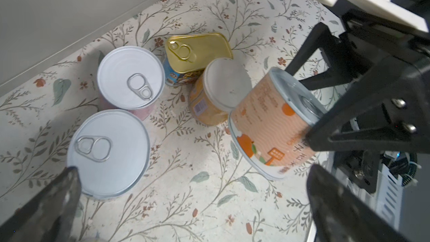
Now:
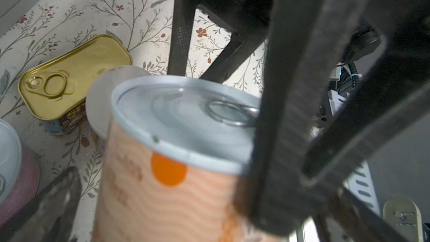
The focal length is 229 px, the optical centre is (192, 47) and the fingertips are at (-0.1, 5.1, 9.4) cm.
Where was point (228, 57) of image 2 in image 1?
[320, 80]
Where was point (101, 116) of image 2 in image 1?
[213, 85]
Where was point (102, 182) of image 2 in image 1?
[252, 101]
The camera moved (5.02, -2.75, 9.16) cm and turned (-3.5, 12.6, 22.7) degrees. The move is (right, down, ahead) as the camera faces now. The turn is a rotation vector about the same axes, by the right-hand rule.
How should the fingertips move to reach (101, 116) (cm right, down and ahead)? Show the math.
Match in image 1: (213, 85)
Lens distortion: small
Without the rotation = (213, 85) rotated by (3.5, -12.6, -22.7) degrees = (174, 70)
Parallax in x = 174 - 101 = 73 px
Pixels from centre = 174 - 192 = -18 px
Depth = (focal length * move right - pixels from centre * move ahead) / parallax = (229 * 5.02 - (-18) * 9.16) / 73 = (1149.58 - (-164.88)) / 73 = 1314.46 / 73 = 18.0 cm
Right of the camera ~ -7.2 cm
Down from the camera ~ 5.1 cm
Offset = (right, down, depth) - fingertips = (-7.2, 5.1, 18.0) - (-0.1, 5.1, 9.4) = (-7.1, 0.0, 8.6) cm
Between the fingers? no
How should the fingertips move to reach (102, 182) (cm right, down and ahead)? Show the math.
Match in image 1: (252, 101)
Lens distortion: small
Without the rotation = (252, 101) rotated by (3.5, -12.6, -22.7) degrees = (214, 69)
Parallax in y = 69 - 182 = -113 px
Pixels from centre = 69 - 47 = 22 px
Depth = (focal length * move down - pixels from centre * move ahead) / parallax = (229 * (-2.75) - 22 * 9.16) / (-113) = (-629.75 - 201.52) / (-113) = -831.27 / (-113) = 7.4 cm
Right of the camera ~ -2.9 cm
Down from the camera ~ 4.0 cm
Offset = (right, down, depth) - fingertips = (-2.9, 4.0, 7.4) - (-0.1, 5.1, 9.4) = (-2.8, -1.1, -2.0) cm
Between the fingers? no
